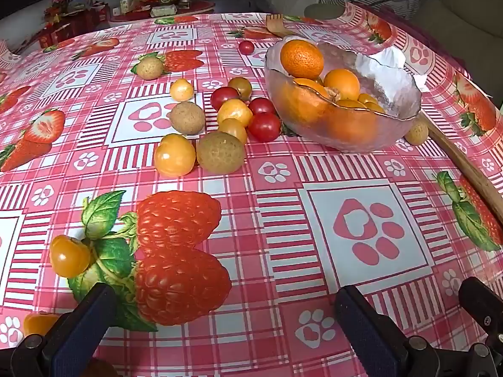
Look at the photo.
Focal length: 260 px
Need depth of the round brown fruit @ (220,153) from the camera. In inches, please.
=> 5.5in.
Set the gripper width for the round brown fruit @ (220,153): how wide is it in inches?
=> 1.0in.
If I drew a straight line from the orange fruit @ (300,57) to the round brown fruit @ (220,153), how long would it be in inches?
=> 4.2in.
